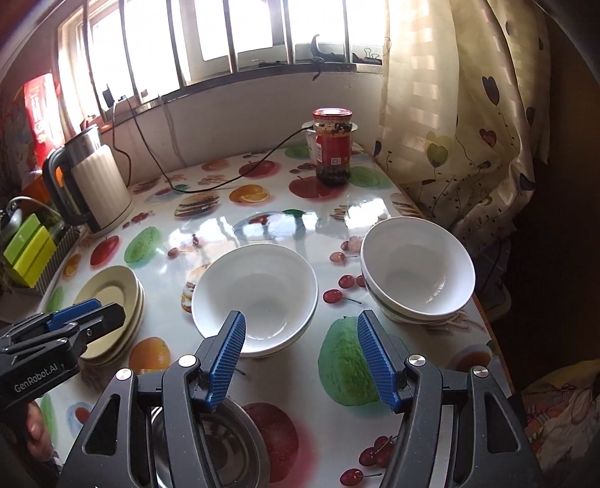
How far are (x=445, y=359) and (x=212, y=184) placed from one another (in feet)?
1.651

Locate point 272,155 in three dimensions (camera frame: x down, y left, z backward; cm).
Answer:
(-24.4, 6.7, -53.0)

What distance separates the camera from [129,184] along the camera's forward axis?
54.3cm

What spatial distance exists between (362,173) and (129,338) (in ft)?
1.550

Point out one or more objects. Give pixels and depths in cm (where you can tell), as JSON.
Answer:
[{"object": "white bowl", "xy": [255, 293], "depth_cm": 22.3}, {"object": "heart-patterned curtain", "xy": [461, 124]}, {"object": "red-lidded jar", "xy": [333, 146], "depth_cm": 34.7}, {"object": "kettle", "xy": [98, 187]}]

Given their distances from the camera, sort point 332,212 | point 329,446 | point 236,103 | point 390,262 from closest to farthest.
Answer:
point 329,446, point 390,262, point 332,212, point 236,103

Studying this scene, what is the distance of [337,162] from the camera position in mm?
368

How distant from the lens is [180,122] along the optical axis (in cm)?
46.9

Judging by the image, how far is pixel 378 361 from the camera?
0.269 ft

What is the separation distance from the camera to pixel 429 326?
207 mm

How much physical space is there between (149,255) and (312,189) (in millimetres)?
304

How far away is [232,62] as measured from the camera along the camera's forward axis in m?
0.392

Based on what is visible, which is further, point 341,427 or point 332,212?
point 332,212

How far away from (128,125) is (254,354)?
2.218 ft

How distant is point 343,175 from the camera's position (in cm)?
38.8

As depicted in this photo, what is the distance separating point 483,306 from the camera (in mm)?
520

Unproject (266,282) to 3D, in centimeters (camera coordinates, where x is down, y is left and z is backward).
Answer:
(2.7, 3.2, -22.0)

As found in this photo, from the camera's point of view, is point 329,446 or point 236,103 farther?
point 236,103
